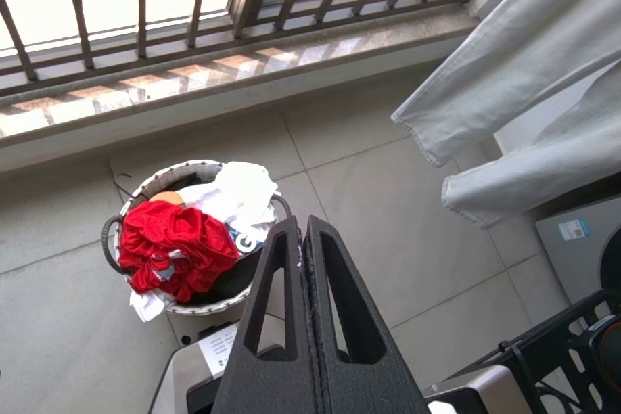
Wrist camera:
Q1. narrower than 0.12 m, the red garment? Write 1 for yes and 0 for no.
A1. 0

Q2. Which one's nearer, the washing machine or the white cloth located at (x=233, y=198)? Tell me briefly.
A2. It looks like the white cloth is nearer.

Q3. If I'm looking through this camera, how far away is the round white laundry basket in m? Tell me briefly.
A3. 1.086 m, roughly.

